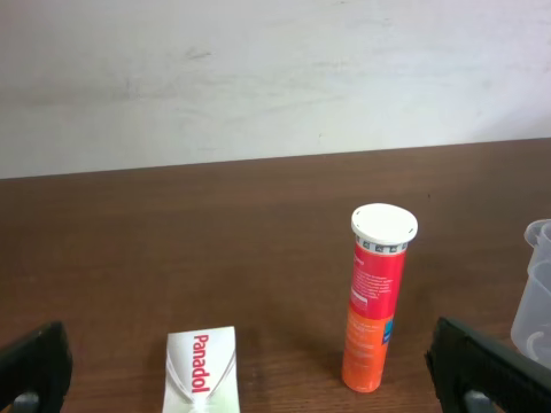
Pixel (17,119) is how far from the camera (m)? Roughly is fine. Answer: 0.55 meters.
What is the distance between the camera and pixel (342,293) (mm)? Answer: 350 millimeters.
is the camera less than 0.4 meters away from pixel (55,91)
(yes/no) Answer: No.
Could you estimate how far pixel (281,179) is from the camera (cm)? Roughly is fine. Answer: 56 centimeters.
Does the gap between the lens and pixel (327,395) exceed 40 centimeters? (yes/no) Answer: No.
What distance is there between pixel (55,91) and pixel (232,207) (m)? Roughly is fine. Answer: 0.32 meters.
